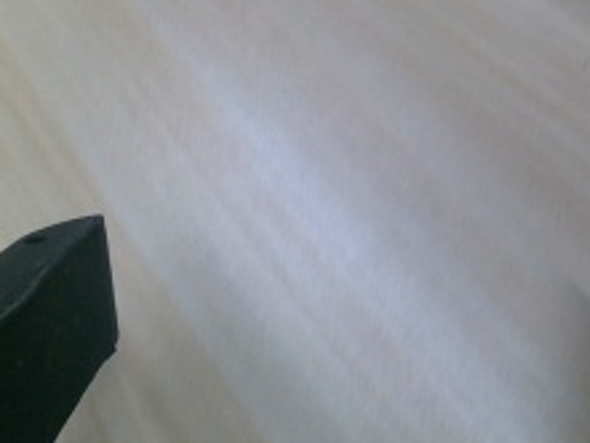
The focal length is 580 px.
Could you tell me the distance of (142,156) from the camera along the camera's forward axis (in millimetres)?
161

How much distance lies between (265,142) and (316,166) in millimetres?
16

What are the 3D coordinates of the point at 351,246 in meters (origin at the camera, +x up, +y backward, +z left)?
(-0.006, -0.145, -0.014)

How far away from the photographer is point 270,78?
172 mm

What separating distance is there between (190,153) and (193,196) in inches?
0.54

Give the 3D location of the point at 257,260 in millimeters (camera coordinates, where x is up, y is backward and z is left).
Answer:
(-9, -145, 9)

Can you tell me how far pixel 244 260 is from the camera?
14.6 cm

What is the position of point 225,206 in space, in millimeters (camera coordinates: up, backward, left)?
(4, -153, 18)

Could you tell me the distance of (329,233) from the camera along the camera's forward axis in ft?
0.484

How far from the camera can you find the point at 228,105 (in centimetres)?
16.8

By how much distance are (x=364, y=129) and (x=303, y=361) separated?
2.65 inches

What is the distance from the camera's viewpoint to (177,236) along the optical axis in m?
0.150

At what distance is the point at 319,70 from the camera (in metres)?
0.173

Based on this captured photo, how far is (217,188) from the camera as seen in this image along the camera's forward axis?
15.5cm

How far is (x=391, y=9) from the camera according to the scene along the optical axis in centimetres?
18.3
